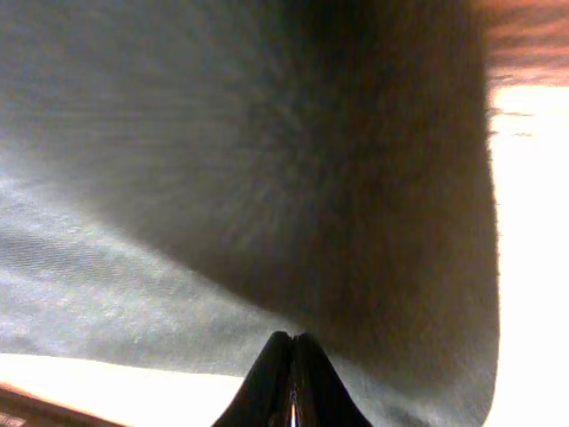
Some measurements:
(1) Checking: how far is point <27, 38> from my camera right now?
Solution: ~0.078 meters
(2) Could you estimate how far the fabric at <213, 178> is from the camera?
Solution: ~0.089 meters
(3) What is the distance between the camera and point <76, 158>?
Solution: ~0.099 meters
(4) What is the true 3D distance from point <262, 364> to the fabric at <213, 178>?
Solution: ~0.042 meters
(5) Which of point <454, 397> and point <176, 152> is at the greater distance from the camera?
Solution: Point <454, 397>
(6) What's the range from the camera to point <262, 364>?
Solution: ~0.073 meters
